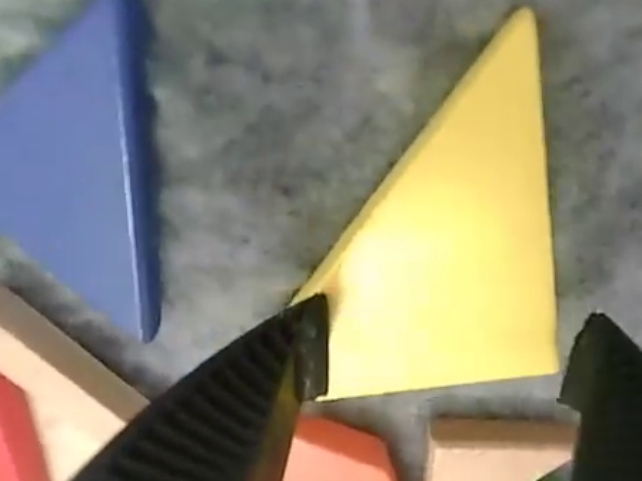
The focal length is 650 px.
The distance between the lens and the point at (446,337) is 5.1 inches.
The point at (240,321) and the blue triangle seen at (62,166) sit about 1.8 inches from each other.
The distance from the camera to the blue triangle seen at (62,166) is 4.3 inches.
Between the point at (153,120) and the point at (240,321), the object deeper in the scene is the point at (240,321).
In camera coordinates, the point at (103,149) has a depth of 4.2 inches.
Looking through the camera, the yellow triangle seen at (461,260) is about 4.8 inches away.
Relative to the camera, the point at (70,70) sits at a depth of 4.0 inches.
In camera coordinates, the point at (243,33) has a depth of 4.1 inches.
